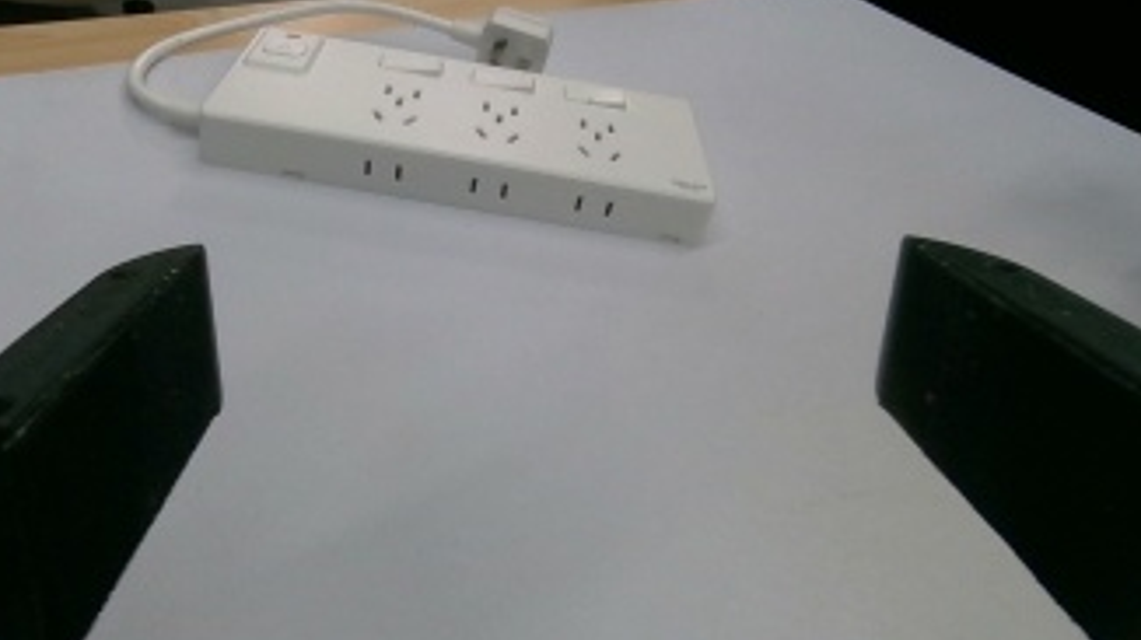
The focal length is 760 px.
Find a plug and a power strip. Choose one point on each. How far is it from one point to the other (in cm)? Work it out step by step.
Plug: at (512, 47), depth ≈ 39.4 cm
Power strip: at (341, 113), depth ≈ 31.8 cm
Offset in the image plane ≈ 8.9 cm
Depth offset = 39.4 - 31.8 = 7.6 cm
Distance = √(offset in the image plane² + depth offset²) = √(8.9² + 7.6²) = 11.7 cm
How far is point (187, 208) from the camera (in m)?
0.295
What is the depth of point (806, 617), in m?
0.202
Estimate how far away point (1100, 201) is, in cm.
41.0
